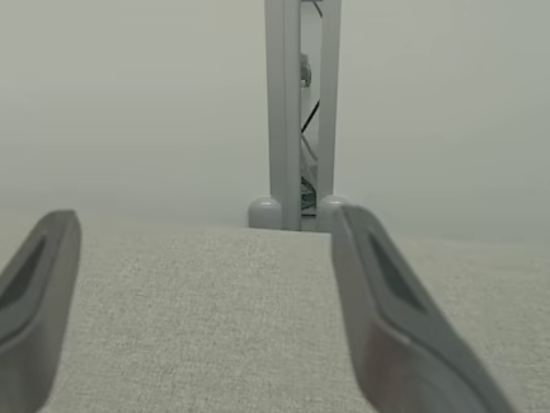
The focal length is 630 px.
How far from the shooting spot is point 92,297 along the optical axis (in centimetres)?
34.2

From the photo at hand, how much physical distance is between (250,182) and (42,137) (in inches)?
9.88

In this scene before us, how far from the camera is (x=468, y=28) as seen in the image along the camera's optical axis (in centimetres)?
62.1

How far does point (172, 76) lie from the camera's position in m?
0.664

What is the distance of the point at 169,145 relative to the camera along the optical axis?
703 mm

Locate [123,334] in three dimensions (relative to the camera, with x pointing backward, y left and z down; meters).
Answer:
(-0.315, 0.078, 0.065)

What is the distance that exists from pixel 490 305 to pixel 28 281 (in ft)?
1.000

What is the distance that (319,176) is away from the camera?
28.45 inches

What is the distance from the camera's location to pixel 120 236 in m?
0.410

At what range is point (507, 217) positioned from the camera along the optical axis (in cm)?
72.0

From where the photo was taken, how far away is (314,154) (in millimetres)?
712

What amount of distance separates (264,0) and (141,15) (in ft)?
0.424

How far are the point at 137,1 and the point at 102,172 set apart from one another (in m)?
0.208

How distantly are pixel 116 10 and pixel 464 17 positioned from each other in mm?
347

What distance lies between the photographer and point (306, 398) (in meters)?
0.280

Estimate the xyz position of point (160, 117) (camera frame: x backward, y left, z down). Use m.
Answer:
(-0.688, 0.130, -0.100)

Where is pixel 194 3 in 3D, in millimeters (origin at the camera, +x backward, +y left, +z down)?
(-623, 83, -208)

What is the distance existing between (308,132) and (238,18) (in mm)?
149
